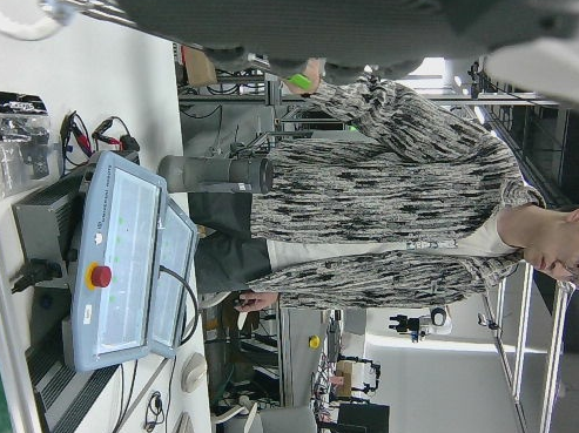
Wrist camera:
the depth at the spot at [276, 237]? About 1.24 m
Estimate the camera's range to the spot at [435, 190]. About 1.17 m
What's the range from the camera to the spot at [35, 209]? About 0.68 m
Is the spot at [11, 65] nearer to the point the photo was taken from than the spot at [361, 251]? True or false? True
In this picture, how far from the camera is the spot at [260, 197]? About 1.23 m
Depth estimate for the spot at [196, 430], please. About 1.38 m
